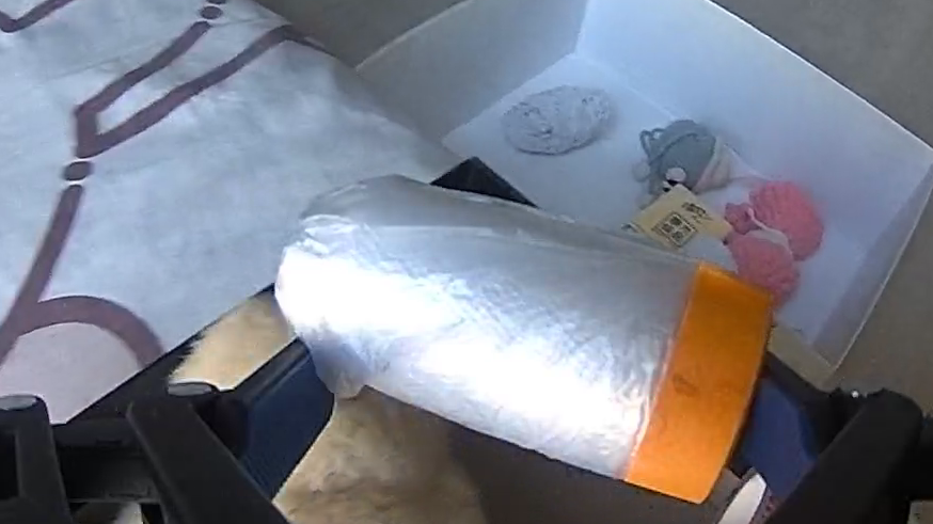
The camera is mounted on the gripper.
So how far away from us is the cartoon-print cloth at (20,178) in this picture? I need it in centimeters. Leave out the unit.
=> 30.2
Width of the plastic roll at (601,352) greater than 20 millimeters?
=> yes
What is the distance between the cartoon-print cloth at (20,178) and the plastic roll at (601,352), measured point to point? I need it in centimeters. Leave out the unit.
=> 29.8
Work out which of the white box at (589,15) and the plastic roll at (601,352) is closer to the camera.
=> plastic roll
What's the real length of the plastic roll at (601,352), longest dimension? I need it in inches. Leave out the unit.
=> 3.2
